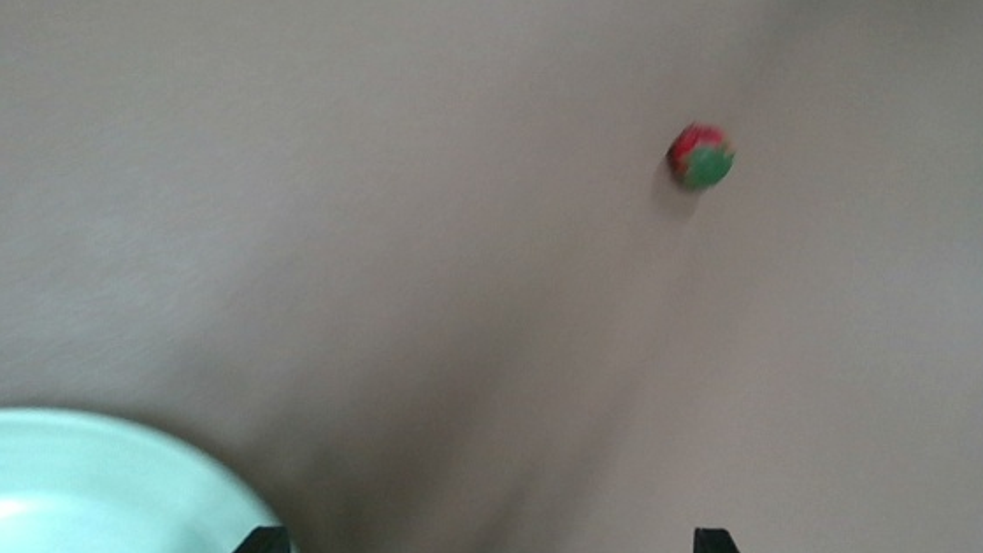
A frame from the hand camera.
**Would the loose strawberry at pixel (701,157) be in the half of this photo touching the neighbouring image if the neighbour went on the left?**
no

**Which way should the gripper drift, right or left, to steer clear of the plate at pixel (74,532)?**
right

